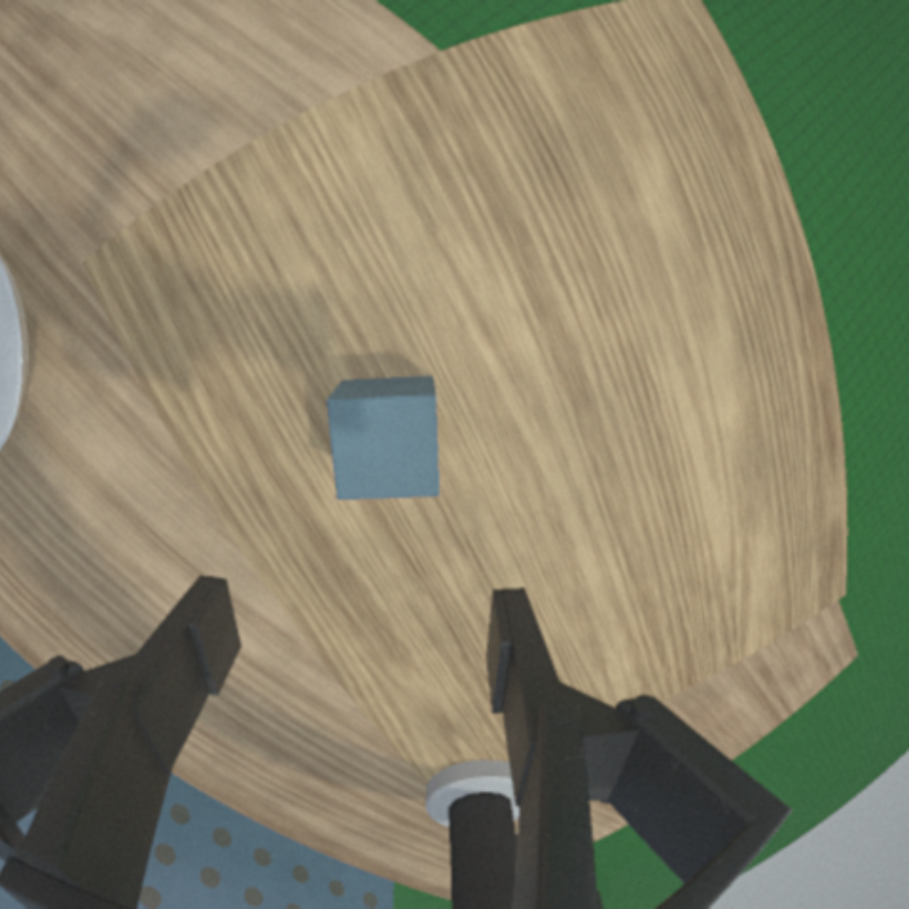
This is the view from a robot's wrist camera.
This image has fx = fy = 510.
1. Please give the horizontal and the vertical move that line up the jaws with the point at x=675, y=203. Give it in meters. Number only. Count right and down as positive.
(0.144, -0.129)
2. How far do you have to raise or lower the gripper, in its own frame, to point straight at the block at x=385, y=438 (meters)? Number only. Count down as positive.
-0.013
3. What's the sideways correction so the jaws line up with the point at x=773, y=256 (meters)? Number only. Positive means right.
0.213
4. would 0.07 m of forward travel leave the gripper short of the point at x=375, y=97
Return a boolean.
True
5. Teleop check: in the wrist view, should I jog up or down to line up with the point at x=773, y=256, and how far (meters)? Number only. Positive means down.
-0.110
